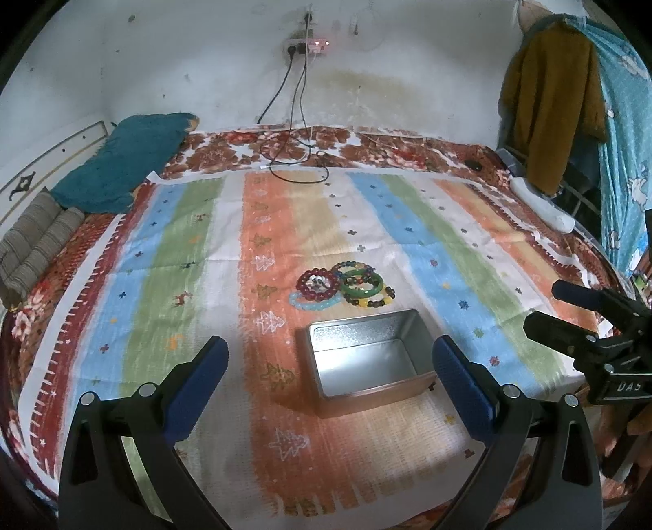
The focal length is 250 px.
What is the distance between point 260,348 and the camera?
30.1cm

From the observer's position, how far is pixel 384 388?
0.23m

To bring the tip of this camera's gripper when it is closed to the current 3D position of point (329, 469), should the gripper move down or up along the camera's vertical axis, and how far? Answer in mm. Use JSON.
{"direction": "down", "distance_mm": 172}

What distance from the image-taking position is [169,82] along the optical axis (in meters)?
0.68

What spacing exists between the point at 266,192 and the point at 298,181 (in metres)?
0.12

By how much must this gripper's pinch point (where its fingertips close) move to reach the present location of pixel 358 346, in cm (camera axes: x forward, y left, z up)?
(19.1, -3.8, -6.9)

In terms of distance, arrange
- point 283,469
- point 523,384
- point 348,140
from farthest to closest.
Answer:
point 348,140 > point 523,384 > point 283,469

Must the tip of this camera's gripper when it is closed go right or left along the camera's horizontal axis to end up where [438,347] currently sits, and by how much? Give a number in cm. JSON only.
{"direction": "right", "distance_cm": 5.0}

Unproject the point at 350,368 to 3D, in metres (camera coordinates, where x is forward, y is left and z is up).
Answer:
(0.298, -0.025, -0.125)

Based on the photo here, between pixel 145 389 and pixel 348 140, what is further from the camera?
pixel 348 140

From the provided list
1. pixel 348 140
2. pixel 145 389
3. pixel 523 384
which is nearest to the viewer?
pixel 145 389

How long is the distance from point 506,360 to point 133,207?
0.90 m

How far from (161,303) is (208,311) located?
0.09 metres

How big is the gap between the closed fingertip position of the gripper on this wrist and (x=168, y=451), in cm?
9.8

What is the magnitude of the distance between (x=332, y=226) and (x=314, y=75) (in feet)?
2.55

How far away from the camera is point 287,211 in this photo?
56.3 centimetres

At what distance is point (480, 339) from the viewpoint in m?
0.35

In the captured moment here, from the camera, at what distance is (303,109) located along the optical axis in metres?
0.92

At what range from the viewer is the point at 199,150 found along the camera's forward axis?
0.79 metres

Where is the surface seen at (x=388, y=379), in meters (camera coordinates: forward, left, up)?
(0.292, -0.075, -0.141)

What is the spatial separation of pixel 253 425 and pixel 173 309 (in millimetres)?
217

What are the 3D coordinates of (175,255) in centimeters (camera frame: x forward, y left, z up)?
(41.5, 29.6, 2.5)

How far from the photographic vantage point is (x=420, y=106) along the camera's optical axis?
3.207 feet

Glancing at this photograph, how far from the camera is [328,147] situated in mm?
899

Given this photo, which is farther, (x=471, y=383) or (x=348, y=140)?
(x=348, y=140)

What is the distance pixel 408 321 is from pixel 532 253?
59.4 cm
